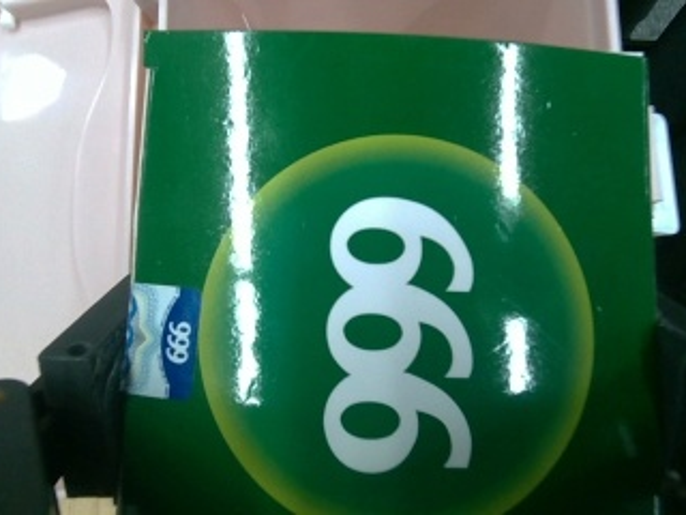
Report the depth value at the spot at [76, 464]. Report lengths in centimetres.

6.5

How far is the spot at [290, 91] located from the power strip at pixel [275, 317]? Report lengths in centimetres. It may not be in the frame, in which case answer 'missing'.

missing

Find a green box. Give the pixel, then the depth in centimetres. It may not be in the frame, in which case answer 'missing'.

[393, 280], 7.0 cm

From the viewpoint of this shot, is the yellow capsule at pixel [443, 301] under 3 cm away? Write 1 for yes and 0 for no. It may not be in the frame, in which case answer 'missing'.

missing

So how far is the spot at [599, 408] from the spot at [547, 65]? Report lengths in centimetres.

5.3

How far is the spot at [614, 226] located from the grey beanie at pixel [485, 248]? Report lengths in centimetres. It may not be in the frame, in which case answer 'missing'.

missing

